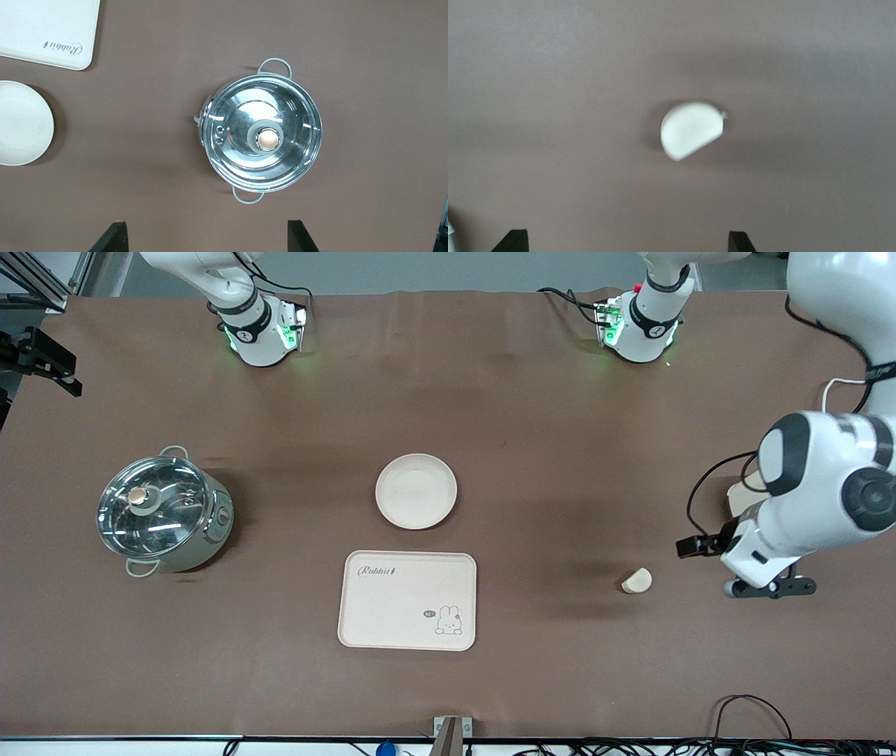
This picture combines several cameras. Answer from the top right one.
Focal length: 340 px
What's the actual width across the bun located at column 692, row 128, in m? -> About 0.064 metres across.
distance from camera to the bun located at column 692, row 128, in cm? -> 33.2 centimetres, roughly.
